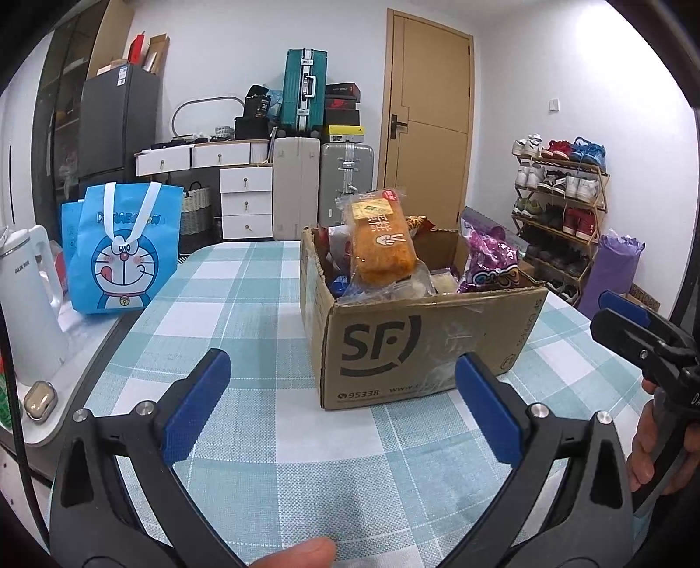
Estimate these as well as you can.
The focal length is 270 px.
Operator: Give an estimate of the distance between point (232,105) and point (529,360). Measure in millimeters.
Robot: 2727 millimeters
Operator: Any checked table in view?
Robot: yes
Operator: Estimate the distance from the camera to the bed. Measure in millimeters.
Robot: not in view
Operator: Between point (489,424) and the orange cake pack, what's closest to the camera?
Robot: point (489,424)
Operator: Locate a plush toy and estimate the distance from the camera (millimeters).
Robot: no plush toy in view
Operator: Distance between point (205,341) and point (446,122) please
Measure in millimeters.
Robot: 3190 millimeters
Operator: Point to the blue bag, then give the depth in millimeters.
Robot: (123,249), 456 millimeters
Operator: Where in the image do you see a purple bag, and how far from the camera (in millimeters)?
Robot: (490,262), 227 millimeters
